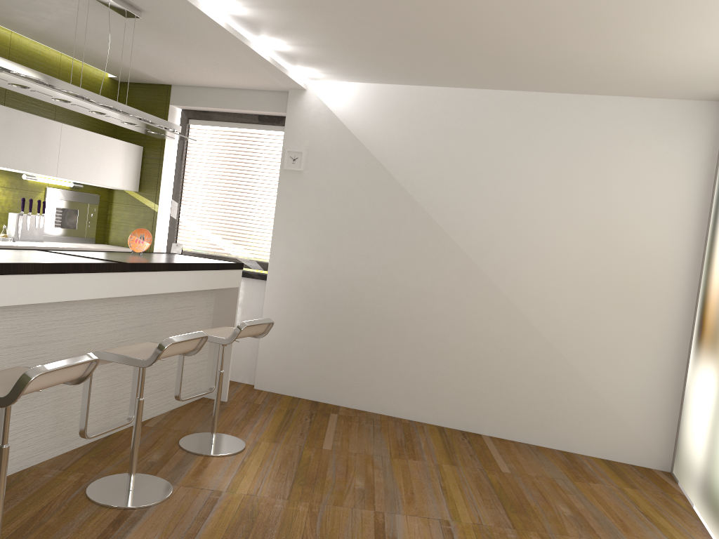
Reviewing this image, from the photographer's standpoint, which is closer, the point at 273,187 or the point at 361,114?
the point at 361,114

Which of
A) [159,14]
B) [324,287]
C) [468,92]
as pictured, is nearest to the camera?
[159,14]

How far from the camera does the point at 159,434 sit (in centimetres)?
410

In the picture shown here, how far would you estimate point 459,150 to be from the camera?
5040 mm

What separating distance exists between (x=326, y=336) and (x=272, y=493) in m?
2.08

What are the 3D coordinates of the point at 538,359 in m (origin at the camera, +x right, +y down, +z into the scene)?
(1.41, 0.71, 4.89)

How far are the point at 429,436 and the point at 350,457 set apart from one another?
2.96ft

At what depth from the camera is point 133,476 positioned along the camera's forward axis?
10.5 ft

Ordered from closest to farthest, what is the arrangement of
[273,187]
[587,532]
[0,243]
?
[587,532] → [0,243] → [273,187]

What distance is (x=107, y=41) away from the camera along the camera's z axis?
4.64 metres

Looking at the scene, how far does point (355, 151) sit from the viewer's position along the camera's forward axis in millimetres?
5278

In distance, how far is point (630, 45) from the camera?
364cm

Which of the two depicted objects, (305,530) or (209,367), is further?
(209,367)

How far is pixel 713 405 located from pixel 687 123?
6.82 ft

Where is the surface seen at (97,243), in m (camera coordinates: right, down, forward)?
(-2.53, -0.25, 6.01)

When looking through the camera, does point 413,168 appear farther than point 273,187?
No

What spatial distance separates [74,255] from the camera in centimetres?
368

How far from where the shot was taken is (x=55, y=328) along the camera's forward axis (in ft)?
11.1

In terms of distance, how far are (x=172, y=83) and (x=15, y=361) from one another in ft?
11.2

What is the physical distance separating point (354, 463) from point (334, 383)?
1382 mm

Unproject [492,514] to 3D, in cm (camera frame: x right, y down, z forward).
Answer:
(74, 137, 348)

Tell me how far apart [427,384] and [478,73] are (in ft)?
8.10

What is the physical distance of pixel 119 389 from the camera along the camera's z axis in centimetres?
401
